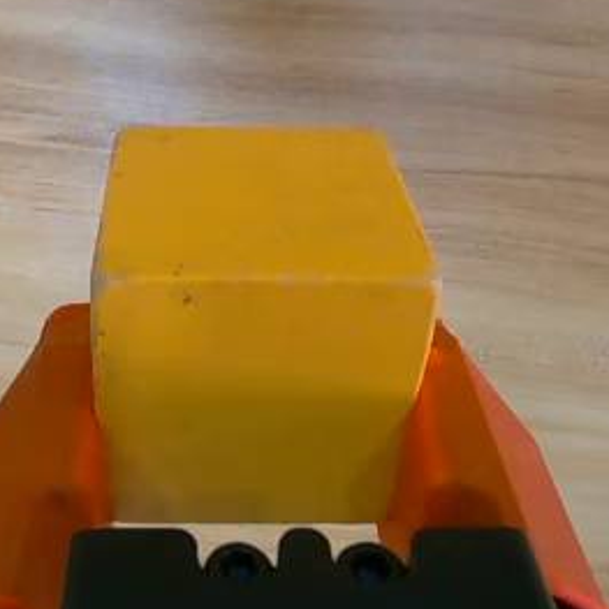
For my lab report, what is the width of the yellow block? 3.9 centimetres
